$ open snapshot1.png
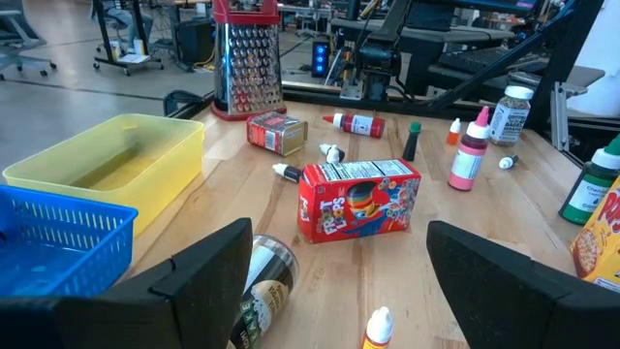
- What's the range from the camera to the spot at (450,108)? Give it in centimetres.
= 61.1
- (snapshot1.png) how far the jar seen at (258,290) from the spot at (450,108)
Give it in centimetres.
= 54.7
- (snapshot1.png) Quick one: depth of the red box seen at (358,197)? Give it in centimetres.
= 29.9
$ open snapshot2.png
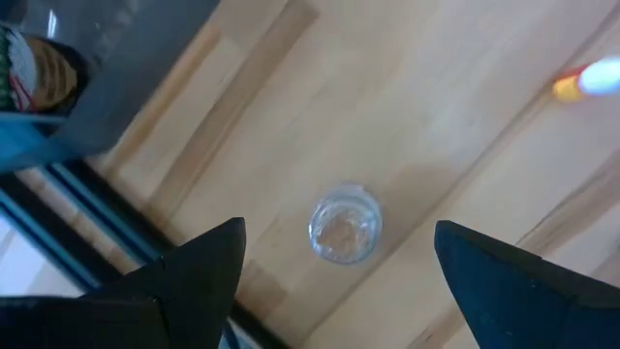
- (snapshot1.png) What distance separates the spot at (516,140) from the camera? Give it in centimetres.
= 50.6
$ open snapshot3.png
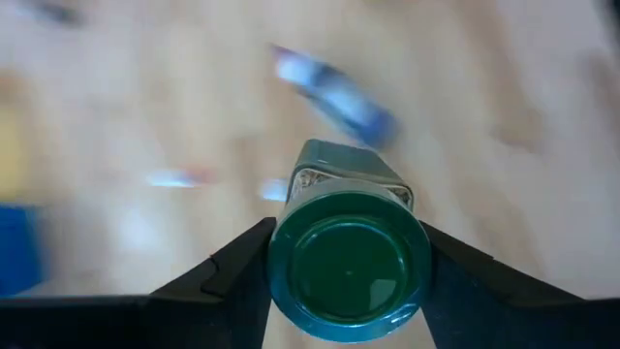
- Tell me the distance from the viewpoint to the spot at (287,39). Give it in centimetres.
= 29.5
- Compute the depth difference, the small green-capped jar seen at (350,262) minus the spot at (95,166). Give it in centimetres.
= -27.5
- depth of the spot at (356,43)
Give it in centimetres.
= 27.8
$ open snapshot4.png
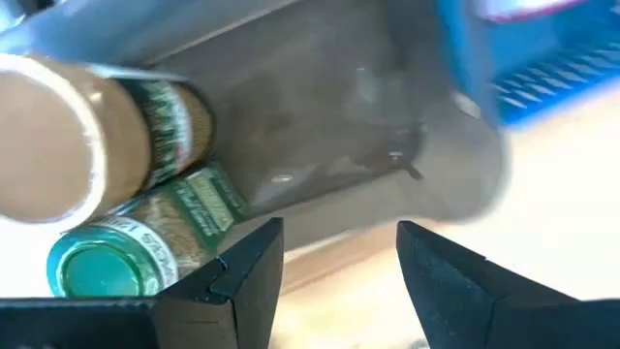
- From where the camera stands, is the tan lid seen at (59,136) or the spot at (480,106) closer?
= tan lid seen at (59,136)
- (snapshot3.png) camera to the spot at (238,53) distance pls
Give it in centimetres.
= 30.8
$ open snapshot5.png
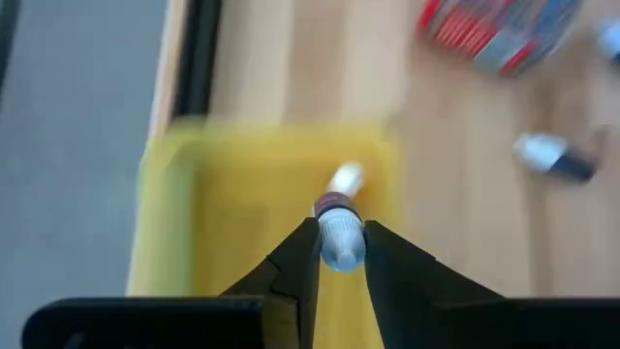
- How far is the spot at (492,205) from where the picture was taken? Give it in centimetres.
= 21.4
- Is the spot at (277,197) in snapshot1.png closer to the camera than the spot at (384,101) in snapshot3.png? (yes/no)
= no
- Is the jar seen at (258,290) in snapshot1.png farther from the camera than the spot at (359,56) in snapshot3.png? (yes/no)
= no
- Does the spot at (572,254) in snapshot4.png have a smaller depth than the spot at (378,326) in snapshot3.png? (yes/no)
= no
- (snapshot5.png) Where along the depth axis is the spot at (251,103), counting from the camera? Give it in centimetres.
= 23.3
